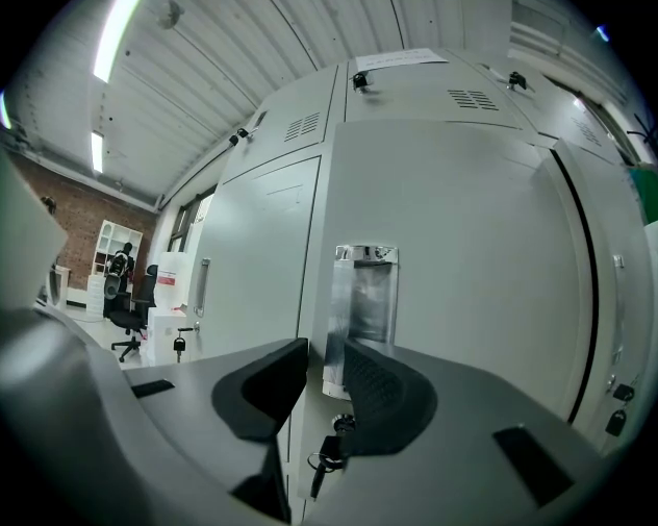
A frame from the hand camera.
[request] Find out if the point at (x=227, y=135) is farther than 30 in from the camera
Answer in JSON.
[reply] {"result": true}
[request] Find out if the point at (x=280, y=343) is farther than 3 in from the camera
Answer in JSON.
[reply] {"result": true}
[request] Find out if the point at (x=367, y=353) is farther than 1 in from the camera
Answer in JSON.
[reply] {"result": true}
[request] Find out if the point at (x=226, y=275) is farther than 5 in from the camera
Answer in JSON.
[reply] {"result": true}
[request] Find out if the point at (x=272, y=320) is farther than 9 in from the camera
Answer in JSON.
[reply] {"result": false}
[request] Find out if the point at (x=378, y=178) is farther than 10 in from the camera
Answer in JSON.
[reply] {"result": false}
